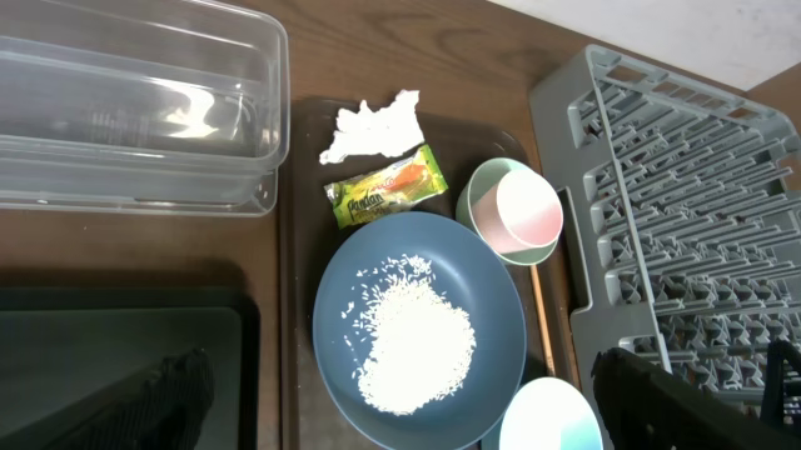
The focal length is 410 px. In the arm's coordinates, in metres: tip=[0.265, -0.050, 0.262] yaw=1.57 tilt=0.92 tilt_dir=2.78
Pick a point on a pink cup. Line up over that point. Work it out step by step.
Pink cup: pixel (518, 216)
Going straight down, the gripper lands at: (261, 381)
Error right in the image ≈ 0.204 m
Error up in the image ≈ 0.147 m
Image right, in the arm's axes = (cos(yaw), sin(yaw)) = (cos(1.57), sin(1.57)) = (0.001, 1.000)
Image up, in the arm's axes = (-sin(yaw), cos(yaw)) = (-1.000, 0.001)
Move = error right × image right + error up × image up = 0.204 × (0.001, 1.000) + 0.147 × (-1.000, 0.001) = (-0.147, 0.204) m
Goal = tip + move = (0.265, -0.050) + (-0.147, 0.204) = (0.118, 0.154) m
Length of the move = √((-0.147)² + 0.204²) = 0.251 m
Lined up before moving (within 0.02 m)? 0.251 ≥ 0.02, so no
